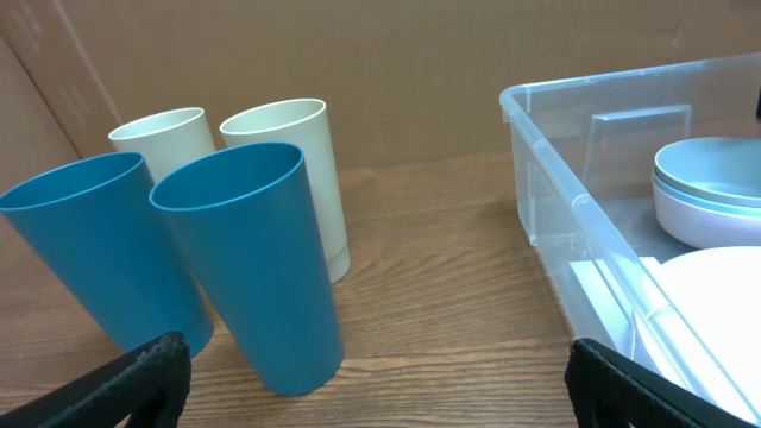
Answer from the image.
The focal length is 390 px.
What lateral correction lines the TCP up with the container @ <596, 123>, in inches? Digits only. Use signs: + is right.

8.4

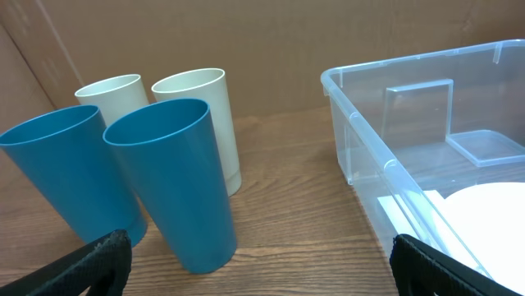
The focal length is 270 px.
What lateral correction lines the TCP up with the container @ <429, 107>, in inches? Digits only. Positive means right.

9.2

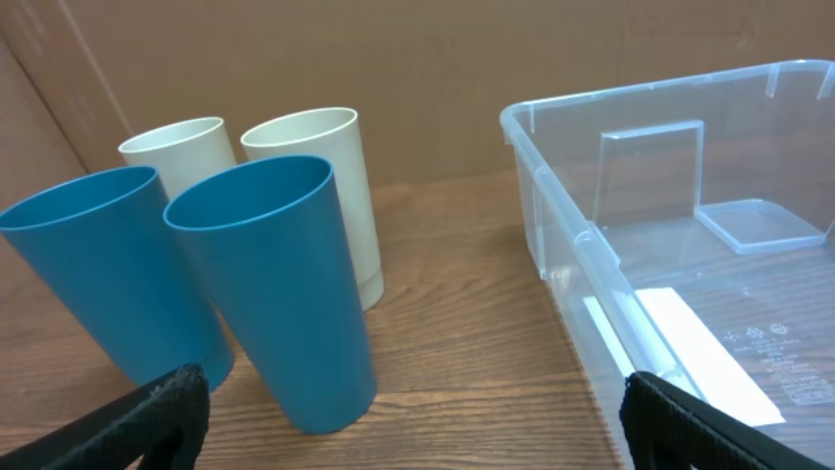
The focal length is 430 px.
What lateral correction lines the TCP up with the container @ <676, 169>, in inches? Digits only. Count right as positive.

9.6

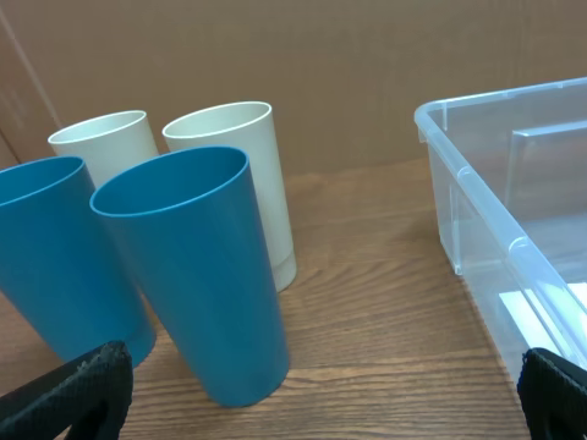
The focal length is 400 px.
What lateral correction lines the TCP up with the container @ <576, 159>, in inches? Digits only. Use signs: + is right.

9.1

